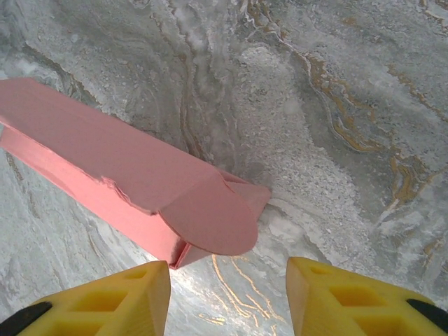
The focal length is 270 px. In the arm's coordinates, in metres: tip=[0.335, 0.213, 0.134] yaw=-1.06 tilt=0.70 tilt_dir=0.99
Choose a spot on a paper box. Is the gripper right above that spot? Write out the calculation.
Paper box: at (118, 175)
Going straight down, the gripper lands at: (284, 240)
Gap right in the image ~ -0.038 m
Gap up in the image ~ 0.034 m
Image right, in the arm's axes = (cos(yaw), sin(yaw)) = (cos(-1.06), sin(-1.06)) = (0.489, -0.872)
Image up, in the arm's axes = (-sin(yaw), cos(yaw)) = (0.872, 0.489)
Move = gap right * image right + gap up * image up = -0.038 * (0.489, -0.872) + 0.034 * (0.872, 0.489) = (0.011, 0.050) m
Goal = tip + move = (0.335, 0.213) + (0.011, 0.050) = (0.346, 0.263) m
Distance to move = sqrt(0.011**2 + 0.050**2) = 0.051 m
Lined up (within 0.02 m)? 0.051 >= 0.02, so no
